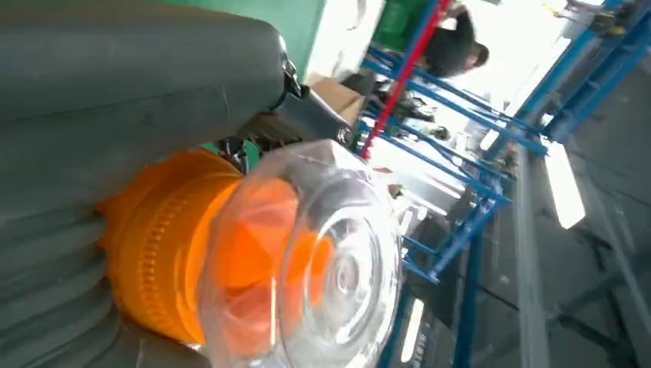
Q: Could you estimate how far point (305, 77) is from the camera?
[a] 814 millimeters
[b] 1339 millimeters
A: a
